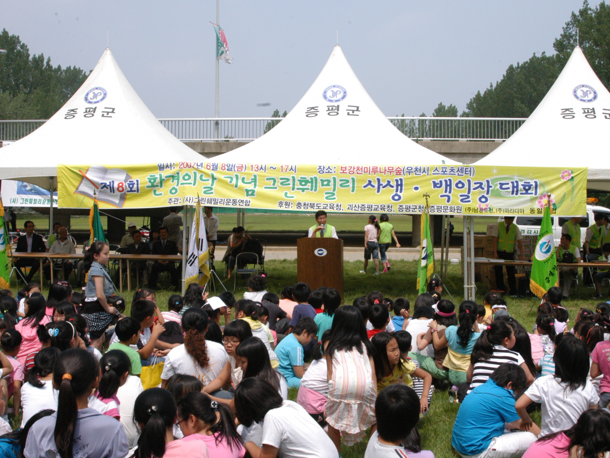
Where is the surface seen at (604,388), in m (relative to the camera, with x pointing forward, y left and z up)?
(4.67, -2.55, -1.36)

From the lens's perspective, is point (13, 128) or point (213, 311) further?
point (13, 128)

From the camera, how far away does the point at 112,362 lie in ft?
12.3

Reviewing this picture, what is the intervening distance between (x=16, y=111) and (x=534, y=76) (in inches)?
2412

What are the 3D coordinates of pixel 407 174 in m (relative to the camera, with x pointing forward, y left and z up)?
(9.11, -1.68, 0.89)

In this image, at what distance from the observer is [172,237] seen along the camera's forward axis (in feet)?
42.1

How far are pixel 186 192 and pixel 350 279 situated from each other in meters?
5.06

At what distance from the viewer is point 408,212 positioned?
907cm

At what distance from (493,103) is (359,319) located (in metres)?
78.9

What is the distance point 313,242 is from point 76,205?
4.07 metres

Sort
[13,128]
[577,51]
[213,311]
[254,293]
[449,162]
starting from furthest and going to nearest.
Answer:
[13,128], [577,51], [449,162], [254,293], [213,311]

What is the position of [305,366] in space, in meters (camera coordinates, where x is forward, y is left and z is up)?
(5.69, 0.00, -1.41)

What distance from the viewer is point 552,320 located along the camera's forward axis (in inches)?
221

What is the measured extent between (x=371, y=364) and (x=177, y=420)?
1465mm

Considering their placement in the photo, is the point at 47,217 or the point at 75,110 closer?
the point at 75,110

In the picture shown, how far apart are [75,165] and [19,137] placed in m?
15.5

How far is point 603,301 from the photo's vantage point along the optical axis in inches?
408

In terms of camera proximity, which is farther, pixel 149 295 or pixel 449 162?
pixel 449 162

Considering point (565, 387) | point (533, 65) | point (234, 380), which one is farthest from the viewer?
point (533, 65)

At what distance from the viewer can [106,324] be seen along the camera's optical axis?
6.41 meters

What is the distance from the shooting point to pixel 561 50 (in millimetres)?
55351

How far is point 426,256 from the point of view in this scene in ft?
27.7

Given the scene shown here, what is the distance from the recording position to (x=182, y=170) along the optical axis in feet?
31.0
